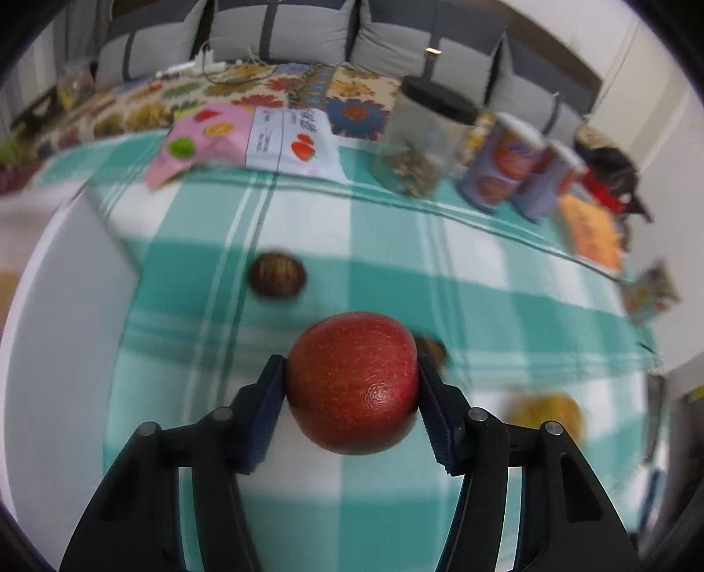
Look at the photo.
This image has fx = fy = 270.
Does the small dark brown fruit near (276, 274) surpass 3.5 in in width?
no
depth from camera for the yellow-green fruit near (545, 416)
Give it in inches. Number only.
5.5
Which is the more faraway one, the small dark brown fruit near (276, 274) or the red apple?
small dark brown fruit
